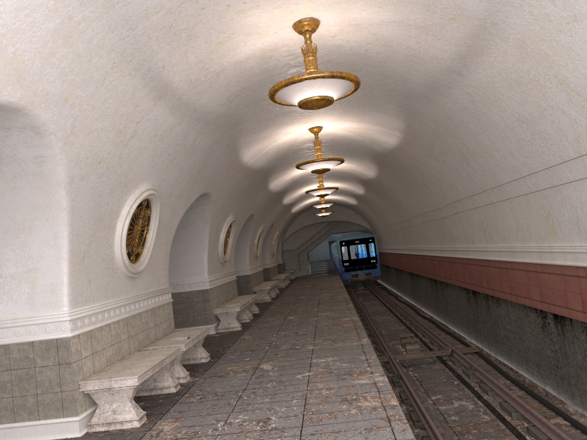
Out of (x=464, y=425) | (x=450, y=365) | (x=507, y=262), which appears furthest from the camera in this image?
(x=450, y=365)

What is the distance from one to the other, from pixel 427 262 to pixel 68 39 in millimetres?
13036

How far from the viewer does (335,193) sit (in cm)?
2305

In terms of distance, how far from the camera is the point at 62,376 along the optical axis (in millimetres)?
5037

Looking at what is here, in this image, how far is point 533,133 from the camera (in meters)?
5.96

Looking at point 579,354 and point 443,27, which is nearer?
point 443,27

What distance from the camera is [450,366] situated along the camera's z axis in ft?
32.9

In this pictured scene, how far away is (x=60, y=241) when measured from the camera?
504cm

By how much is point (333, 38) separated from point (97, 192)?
3.23 meters

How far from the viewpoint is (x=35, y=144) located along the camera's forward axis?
14.4 ft

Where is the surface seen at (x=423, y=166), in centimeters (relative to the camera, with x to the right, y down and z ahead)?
(278, -115, 1089)

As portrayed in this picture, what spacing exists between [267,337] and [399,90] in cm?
506

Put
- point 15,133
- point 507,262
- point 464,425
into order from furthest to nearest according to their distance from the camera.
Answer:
1. point 507,262
2. point 464,425
3. point 15,133

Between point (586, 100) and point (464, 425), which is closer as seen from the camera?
point (586, 100)

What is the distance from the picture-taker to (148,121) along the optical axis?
5743 mm

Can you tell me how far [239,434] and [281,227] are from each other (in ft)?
69.5

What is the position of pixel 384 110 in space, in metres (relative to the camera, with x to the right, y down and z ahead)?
(1.57, -1.88, 8.77)

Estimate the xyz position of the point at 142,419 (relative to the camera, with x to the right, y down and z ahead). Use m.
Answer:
(-1.53, 2.02, 5.16)

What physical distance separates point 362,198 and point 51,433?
18.0m

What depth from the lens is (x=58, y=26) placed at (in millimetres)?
3587

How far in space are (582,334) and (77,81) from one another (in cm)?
638

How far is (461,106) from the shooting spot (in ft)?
22.8

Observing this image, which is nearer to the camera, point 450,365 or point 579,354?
point 579,354
